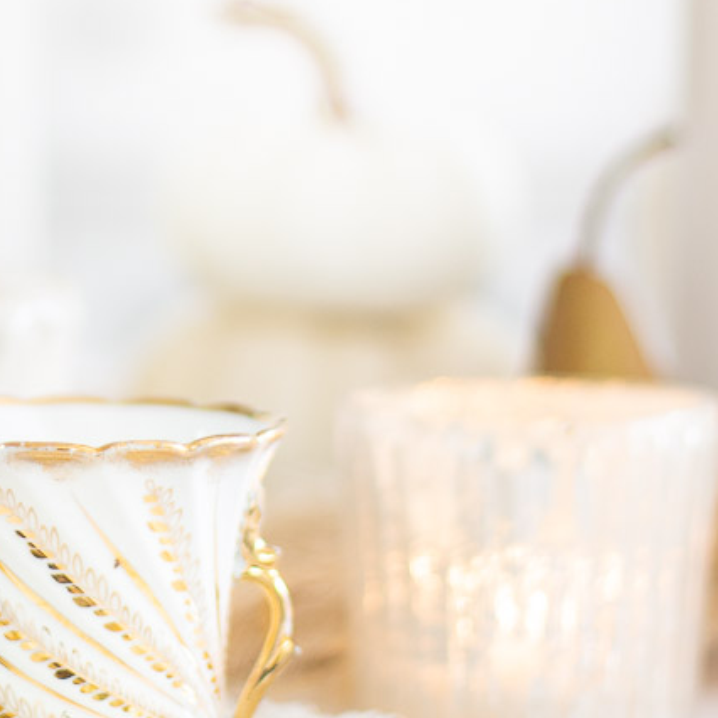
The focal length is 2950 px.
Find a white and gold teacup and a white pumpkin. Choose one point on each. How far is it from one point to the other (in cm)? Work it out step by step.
White and gold teacup: at (91, 600), depth: about 56.5 cm
White pumpkin: at (326, 206), depth: about 83.6 cm
Gap in the image plane: about 10.1 cm
Depth gap = 83.6 - 56.5 = 27.1 cm
Total distance = sqrt(gap in the image plane^2 + depth gap^2) = sqrt(10.1^2 + 27.1^2) = 28.9 cm
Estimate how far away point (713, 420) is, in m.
0.652
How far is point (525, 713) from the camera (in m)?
0.643
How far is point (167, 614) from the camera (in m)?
0.567
